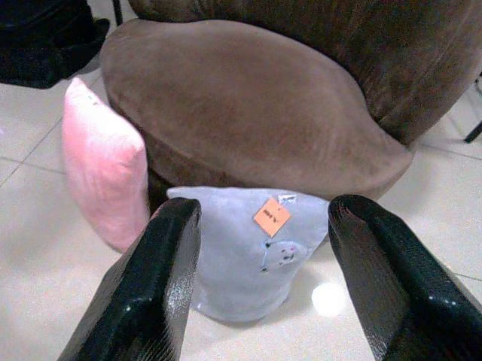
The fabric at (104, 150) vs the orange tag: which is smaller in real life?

orange tag

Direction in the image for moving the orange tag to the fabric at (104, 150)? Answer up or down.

up

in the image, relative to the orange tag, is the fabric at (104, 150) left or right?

left

